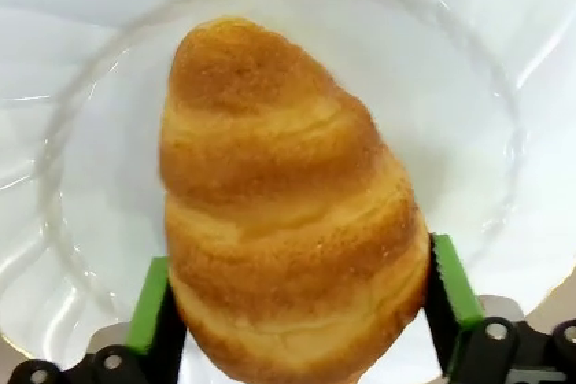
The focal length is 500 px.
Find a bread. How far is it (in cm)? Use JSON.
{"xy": [298, 235], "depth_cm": 10.1}
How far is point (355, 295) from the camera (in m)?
0.107
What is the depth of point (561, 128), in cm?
12.8
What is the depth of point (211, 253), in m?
0.103
